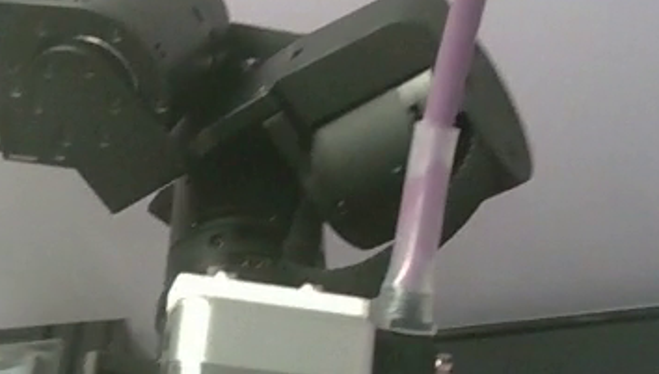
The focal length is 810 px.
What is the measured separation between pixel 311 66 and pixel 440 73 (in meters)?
0.05

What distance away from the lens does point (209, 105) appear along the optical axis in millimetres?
261

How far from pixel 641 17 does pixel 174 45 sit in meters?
0.55

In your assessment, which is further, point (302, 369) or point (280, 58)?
point (280, 58)

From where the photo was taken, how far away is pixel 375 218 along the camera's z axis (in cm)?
24.5

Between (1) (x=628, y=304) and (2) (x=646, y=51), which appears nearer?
(2) (x=646, y=51)

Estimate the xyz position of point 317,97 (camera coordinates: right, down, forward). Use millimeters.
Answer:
(-4, -26, 241)

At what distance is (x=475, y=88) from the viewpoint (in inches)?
9.42

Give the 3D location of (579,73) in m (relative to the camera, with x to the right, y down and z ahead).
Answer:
(0.206, -0.094, 0.713)

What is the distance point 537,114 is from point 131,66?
0.55m

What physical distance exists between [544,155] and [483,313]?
175 mm

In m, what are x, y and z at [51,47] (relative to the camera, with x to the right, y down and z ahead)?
(-0.082, -0.041, 0.233)

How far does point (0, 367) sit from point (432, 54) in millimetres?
600

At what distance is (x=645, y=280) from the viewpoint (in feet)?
2.72

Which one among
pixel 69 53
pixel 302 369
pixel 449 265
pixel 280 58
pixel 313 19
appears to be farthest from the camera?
pixel 449 265

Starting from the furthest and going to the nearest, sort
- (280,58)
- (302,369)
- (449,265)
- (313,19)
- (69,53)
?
(449,265) → (313,19) → (280,58) → (69,53) → (302,369)

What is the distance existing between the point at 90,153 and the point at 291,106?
0.210 ft

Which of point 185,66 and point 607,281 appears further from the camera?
point 607,281

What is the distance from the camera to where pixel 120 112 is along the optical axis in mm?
234

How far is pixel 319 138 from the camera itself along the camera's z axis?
0.24 metres

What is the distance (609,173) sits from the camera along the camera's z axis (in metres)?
0.77

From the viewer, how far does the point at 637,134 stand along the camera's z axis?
0.75 m

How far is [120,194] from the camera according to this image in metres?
0.25
